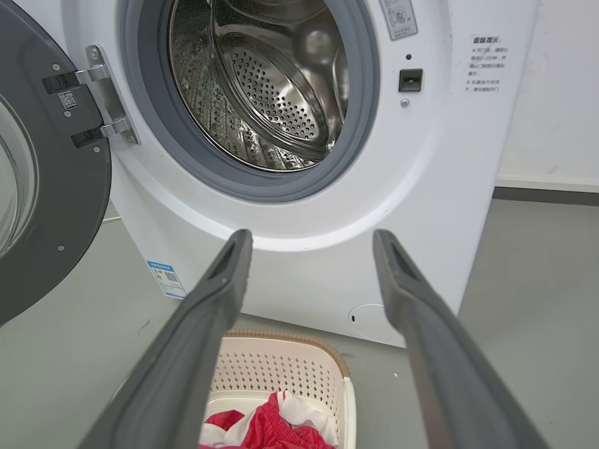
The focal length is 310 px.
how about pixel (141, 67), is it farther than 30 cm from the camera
Yes
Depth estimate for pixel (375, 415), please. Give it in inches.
About 19.9 in
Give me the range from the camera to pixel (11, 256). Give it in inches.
About 15.6 in
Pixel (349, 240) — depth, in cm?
About 43.9 cm
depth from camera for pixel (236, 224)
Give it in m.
About 0.520 m
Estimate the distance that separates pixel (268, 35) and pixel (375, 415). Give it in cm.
About 78.8 cm
